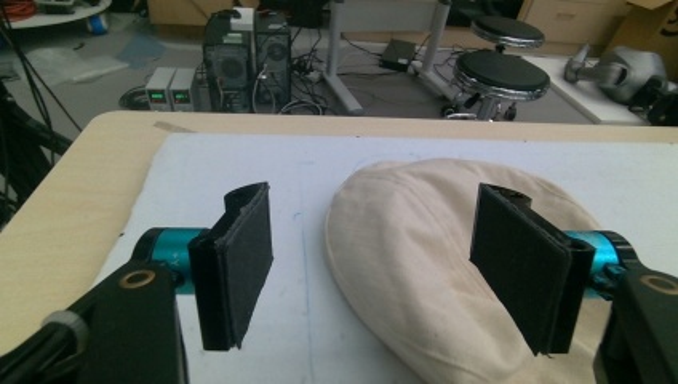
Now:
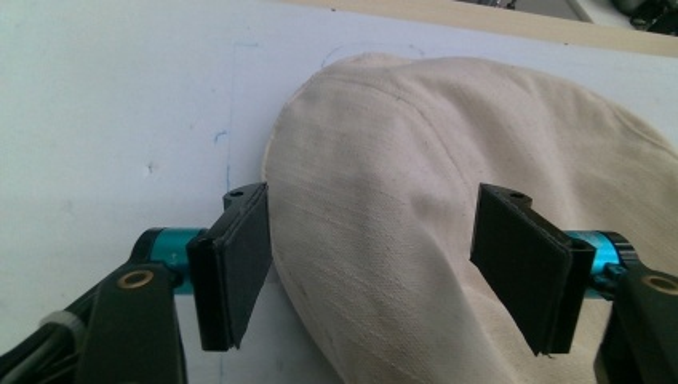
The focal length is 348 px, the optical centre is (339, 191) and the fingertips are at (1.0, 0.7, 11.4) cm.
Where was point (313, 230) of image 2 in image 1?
[356, 251]
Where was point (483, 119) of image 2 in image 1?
[448, 190]
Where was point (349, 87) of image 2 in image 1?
[370, 180]
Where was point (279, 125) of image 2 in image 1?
[332, 204]
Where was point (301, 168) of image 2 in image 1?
[347, 223]
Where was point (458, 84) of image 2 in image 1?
[431, 173]
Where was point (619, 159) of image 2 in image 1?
[542, 208]
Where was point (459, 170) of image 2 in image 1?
[436, 219]
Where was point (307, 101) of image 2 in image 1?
[348, 190]
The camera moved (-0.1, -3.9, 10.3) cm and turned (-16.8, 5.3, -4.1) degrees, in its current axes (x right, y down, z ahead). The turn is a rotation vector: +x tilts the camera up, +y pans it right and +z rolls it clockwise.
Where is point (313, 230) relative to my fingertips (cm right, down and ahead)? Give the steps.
Match in image 1: (356, 251)
Lens distortion: small
Corrected for the turn = (356, 251) rotated by (16.8, -5.3, 4.1) degrees = (323, 148)
Parallax in y = 148 - 230 = -82 px
Pixels from centre = 148 - 191 = -43 px
Depth = (focal length · move down - pixels from centre · move ahead) / parallax = (348 · (-3.9) - (-43) · 10.3) / (-82) = (-1357.2 - (-442.9)) / (-82) = -914.3 / (-82) = 11.1 cm
Right of the camera = (x - centre x) · depth / focal length = (313 - 339) · 11.1 / 348 = -0.8 cm
Down from the camera = (y - centre y) · depth / focal length = (230 - 191) · 11.1 / 348 = 1.2 cm
Offset = (right, down, depth) - fingertips = (-0.8, 1.2, 11.1) - (1.0, 0.7, 11.4) = (-1.8, 0.5, -0.3) cm
Between the fingers? yes
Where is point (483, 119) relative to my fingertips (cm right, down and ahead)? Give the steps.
Match in image 1: (448, 190)
Lens distortion: small
Corrected for the turn = (448, 190) rotated by (16.8, -5.3, 4.1) degrees = (421, 93)
Parallax in x = 421 - 483 = -62 px
Pixels from centre = 421 - 339 = 82 px
Depth = (focal length · move right - pixels from centre · move ahead) / parallax = (348 · (-0.1) - 82 · 10.3) / (-62) = (-34.8 - 844.6) / (-62) = -879.4 / (-62) = 14.2 cm
Right of the camera = (x - centre x) · depth / focal length = (483 - 339) · 14.2 / 348 = 5.9 cm
Down from the camera = (y - centre y) · depth / focal length = (119 - 191) · 14.2 / 348 = -2.9 cm
Offset = (right, down, depth) - fingertips = (5.9, -2.9, 14.2) - (1.0, 0.7, 11.4) = (4.9, -3.6, 2.8) cm
Between the fingers? no
